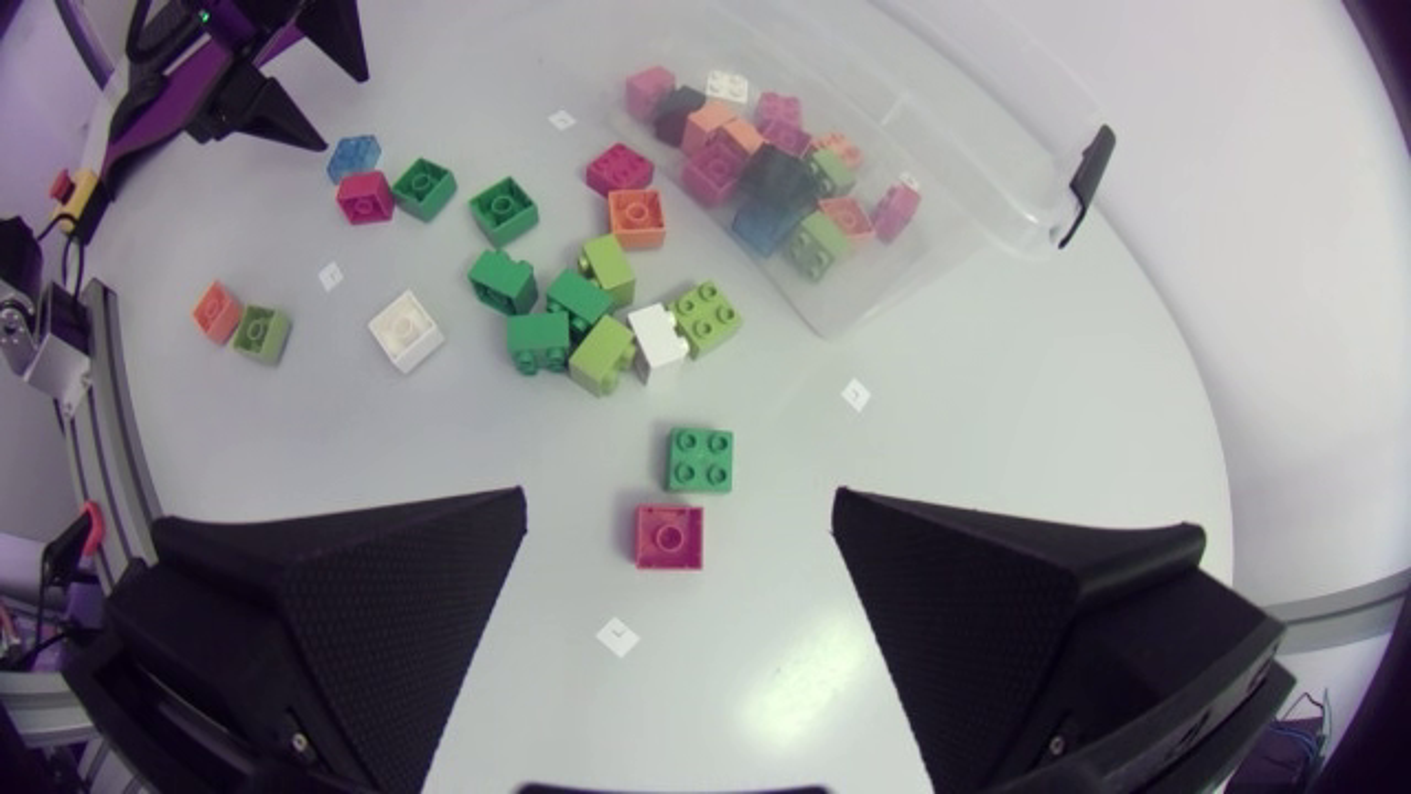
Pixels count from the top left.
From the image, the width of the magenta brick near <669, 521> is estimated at 3.3 centimeters.
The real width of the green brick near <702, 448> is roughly 3.1 centimeters.
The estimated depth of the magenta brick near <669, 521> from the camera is 24.3 centimeters.
